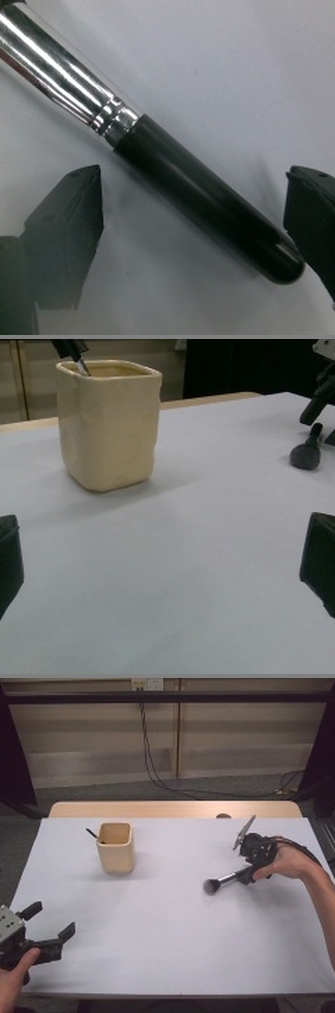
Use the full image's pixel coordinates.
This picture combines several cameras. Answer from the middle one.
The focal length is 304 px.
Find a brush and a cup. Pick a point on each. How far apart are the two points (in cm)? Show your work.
Brush: pixel (306, 454), depth ≈ 36.3 cm
Cup: pixel (109, 423), depth ≈ 25.9 cm
Offset in the image plane ≈ 23.0 cm
Depth offset = 36.3 − 25.9 = 10.4 cm
Total distance = √(offset in the image plane² + depth offset²) = √(23.0² + 10.4²) = 25.2 cm
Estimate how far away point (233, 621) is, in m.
0.189
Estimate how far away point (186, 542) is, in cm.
24.9
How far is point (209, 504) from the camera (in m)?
0.298
